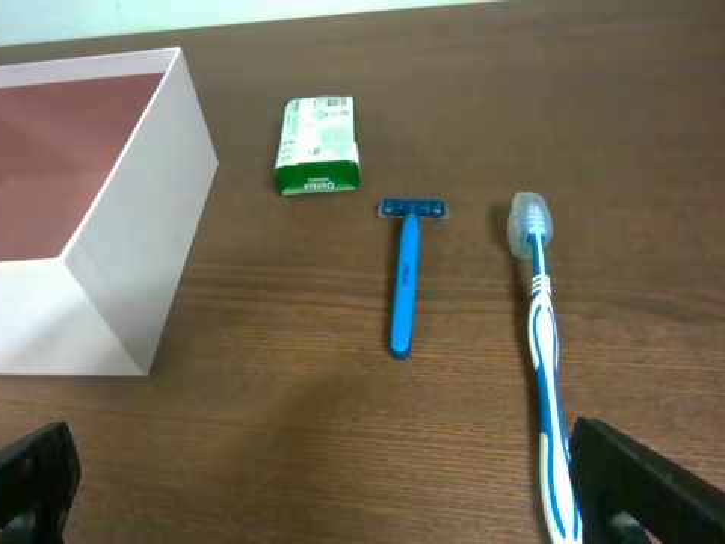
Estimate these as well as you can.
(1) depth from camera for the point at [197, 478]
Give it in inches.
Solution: 9 in
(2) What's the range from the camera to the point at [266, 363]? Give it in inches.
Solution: 10 in
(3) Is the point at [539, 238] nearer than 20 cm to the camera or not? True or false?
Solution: False
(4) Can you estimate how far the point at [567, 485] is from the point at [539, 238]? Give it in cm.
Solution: 20 cm
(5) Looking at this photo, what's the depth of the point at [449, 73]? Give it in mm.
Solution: 445 mm
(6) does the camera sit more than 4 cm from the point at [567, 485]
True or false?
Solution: True
